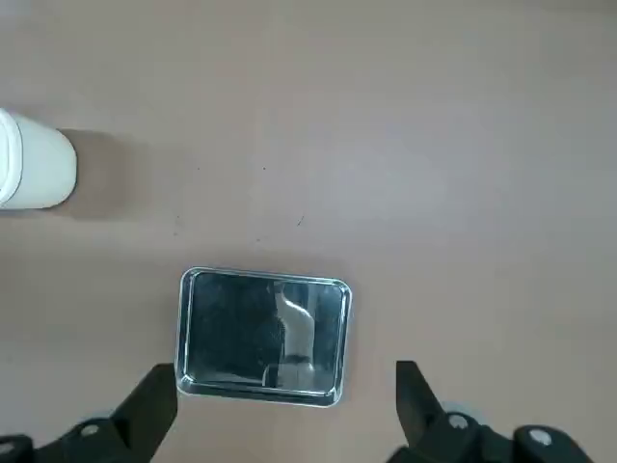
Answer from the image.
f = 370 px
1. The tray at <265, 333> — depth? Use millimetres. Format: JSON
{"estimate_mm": 586}
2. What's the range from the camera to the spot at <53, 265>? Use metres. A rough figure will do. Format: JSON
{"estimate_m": 0.59}
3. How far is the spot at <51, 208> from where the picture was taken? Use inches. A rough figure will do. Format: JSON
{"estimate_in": 23}
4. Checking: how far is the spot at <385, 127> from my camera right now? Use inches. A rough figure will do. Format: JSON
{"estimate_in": 23}
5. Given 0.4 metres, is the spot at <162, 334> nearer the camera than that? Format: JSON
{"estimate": false}
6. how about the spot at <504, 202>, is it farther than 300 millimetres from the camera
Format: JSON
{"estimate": true}
